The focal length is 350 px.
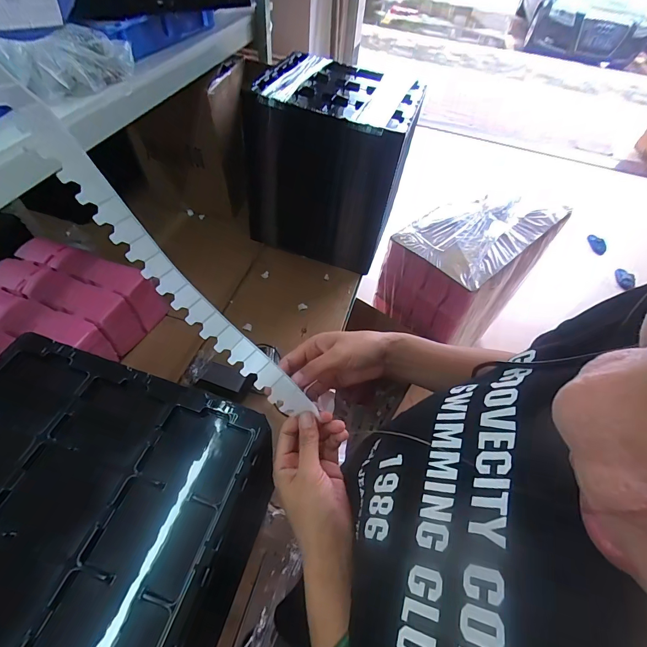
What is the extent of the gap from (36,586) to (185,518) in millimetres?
124

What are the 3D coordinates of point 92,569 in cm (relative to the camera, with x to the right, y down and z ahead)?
(-20.8, 22.0, 31.2)

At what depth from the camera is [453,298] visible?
109.3cm

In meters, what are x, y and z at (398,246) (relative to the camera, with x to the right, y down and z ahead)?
(0.228, -0.233, 1.051)

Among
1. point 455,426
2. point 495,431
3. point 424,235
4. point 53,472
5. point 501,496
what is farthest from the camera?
point 424,235

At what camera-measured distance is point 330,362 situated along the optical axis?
1.288 ft

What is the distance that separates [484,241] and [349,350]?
835 mm

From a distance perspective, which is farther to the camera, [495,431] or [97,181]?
[97,181]

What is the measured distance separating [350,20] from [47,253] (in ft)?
8.126

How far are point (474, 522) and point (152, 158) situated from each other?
3.467 feet

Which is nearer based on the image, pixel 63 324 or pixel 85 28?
pixel 85 28

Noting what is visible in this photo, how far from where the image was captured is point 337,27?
7.167ft

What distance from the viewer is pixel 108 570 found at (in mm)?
316

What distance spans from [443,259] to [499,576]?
89.0cm

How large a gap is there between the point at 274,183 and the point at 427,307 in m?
0.612

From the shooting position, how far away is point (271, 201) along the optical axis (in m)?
0.939

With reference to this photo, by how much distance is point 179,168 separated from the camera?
0.947 m

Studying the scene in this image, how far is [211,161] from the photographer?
0.922 meters

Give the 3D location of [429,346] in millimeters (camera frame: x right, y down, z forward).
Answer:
(134, 29, 438)

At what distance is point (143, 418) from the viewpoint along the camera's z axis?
0.399 meters

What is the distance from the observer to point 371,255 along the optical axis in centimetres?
101.5

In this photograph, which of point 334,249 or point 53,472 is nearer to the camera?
point 53,472

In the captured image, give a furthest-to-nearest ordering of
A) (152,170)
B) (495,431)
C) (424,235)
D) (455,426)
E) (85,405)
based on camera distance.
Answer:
(424,235)
(152,170)
(85,405)
(455,426)
(495,431)
